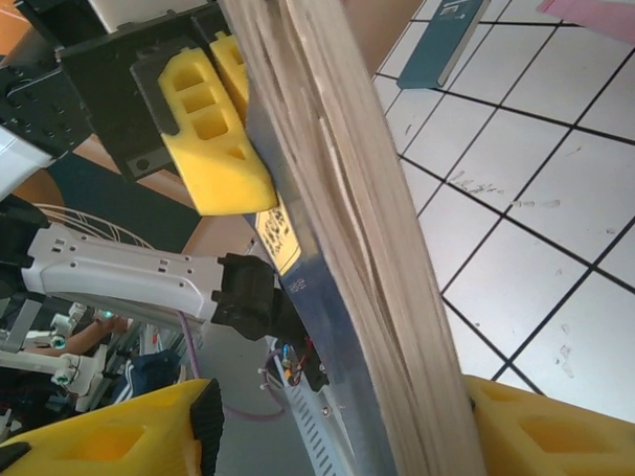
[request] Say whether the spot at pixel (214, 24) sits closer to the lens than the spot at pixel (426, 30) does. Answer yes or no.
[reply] Yes.
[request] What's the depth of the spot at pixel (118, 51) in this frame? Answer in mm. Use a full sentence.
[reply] Looking through the camera, the spot at pixel (118, 51) is about 157 mm away.
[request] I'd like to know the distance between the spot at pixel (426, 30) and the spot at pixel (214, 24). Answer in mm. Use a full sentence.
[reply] From the spot at pixel (426, 30) to the spot at pixel (214, 24) it is 554 mm.
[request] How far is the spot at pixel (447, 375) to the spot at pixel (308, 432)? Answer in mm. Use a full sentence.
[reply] The segment joining the spot at pixel (447, 375) and the spot at pixel (308, 432) has a length of 473 mm.
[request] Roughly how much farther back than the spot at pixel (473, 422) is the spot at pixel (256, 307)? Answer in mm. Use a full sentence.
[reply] The additional distance from the camera to the spot at pixel (256, 307), beyond the spot at pixel (473, 422), is 418 mm.
